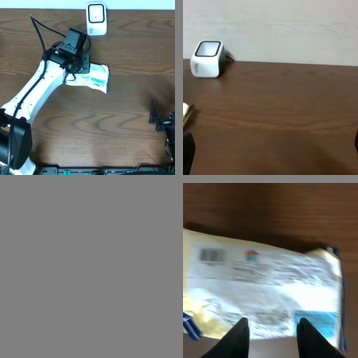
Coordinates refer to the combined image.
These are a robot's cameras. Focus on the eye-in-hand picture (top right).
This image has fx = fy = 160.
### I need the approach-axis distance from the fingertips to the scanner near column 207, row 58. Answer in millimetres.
388 mm forward.

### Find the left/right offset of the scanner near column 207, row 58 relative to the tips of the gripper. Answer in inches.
Something like 7.6 in to the left.

